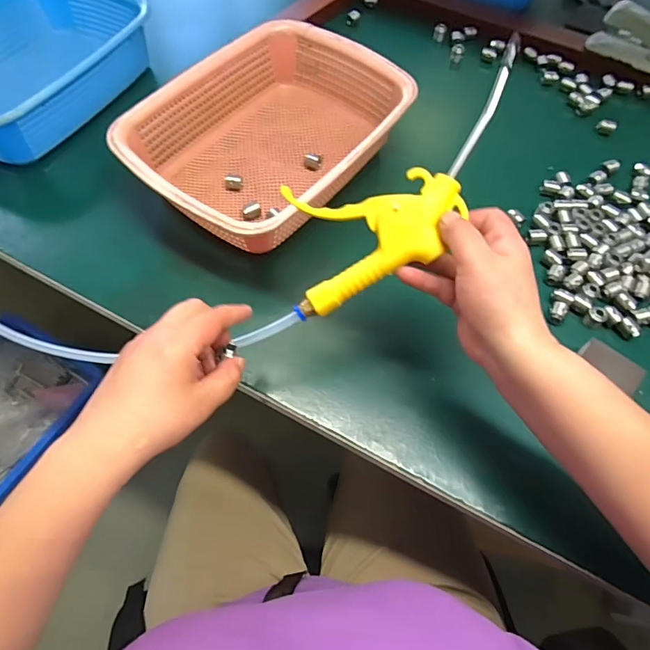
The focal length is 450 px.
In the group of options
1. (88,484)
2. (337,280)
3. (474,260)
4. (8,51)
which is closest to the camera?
(88,484)

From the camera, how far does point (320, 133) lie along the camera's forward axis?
22.12 inches

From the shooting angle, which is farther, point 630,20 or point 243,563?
point 630,20

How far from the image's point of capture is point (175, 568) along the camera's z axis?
536mm

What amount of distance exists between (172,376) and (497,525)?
0.892 ft

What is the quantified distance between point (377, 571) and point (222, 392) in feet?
1.077

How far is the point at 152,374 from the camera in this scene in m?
0.279

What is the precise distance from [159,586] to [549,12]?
3.537 feet

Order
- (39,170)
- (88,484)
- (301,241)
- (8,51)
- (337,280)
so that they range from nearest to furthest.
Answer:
(88,484)
(337,280)
(301,241)
(39,170)
(8,51)

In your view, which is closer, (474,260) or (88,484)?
(88,484)

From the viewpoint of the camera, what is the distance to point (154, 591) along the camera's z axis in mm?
528

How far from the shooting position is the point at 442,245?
0.328 meters

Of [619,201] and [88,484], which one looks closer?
[88,484]

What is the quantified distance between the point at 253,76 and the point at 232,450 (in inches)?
20.39

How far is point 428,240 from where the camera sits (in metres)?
0.330

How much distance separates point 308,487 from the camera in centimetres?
90.9

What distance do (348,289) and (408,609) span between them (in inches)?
8.45

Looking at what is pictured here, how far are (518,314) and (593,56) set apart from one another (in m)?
0.564

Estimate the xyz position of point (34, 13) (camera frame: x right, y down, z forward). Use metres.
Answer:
(-0.396, -0.424, 0.619)

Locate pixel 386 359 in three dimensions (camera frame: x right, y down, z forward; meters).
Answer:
(0.082, 0.046, 0.606)

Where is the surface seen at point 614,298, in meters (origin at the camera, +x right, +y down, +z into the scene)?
(0.291, -0.026, 0.457)

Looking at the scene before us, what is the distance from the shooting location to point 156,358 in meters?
0.282

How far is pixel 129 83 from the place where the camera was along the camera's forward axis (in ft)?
1.974
